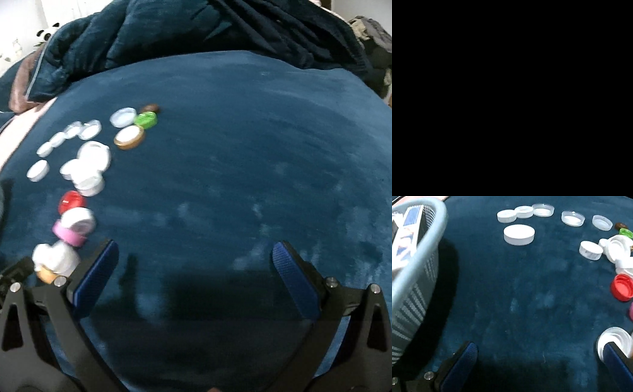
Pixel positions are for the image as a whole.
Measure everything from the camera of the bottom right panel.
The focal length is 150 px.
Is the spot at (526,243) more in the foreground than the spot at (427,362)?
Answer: No.
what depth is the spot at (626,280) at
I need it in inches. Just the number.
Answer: 5.3
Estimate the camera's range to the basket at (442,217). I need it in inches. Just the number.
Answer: 4.4
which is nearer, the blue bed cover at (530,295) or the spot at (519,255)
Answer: blue bed cover at (530,295)
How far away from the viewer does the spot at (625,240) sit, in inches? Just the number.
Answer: 6.3
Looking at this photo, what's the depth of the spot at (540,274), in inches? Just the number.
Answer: 6.1
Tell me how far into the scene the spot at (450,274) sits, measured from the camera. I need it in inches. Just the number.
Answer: 6.4
